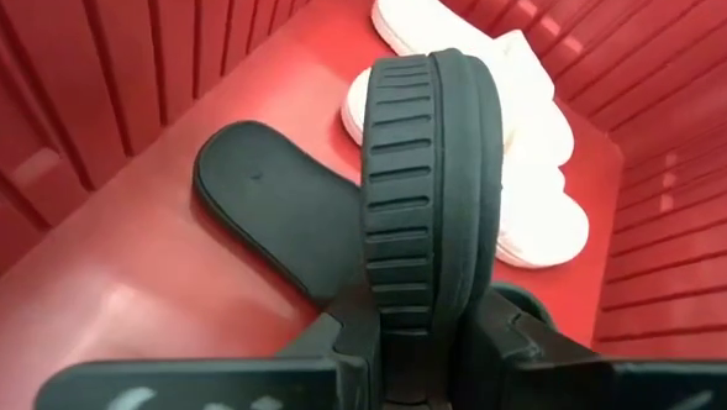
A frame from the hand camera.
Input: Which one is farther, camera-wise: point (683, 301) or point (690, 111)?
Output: point (690, 111)
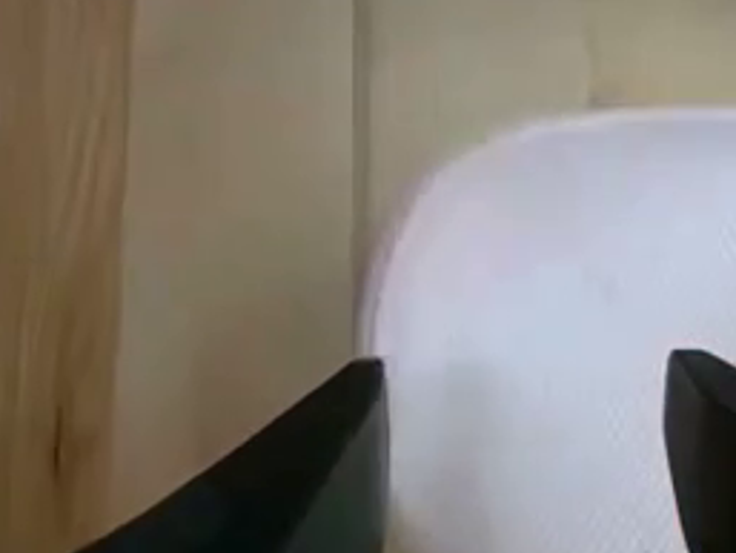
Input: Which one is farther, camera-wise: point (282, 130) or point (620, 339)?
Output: point (282, 130)
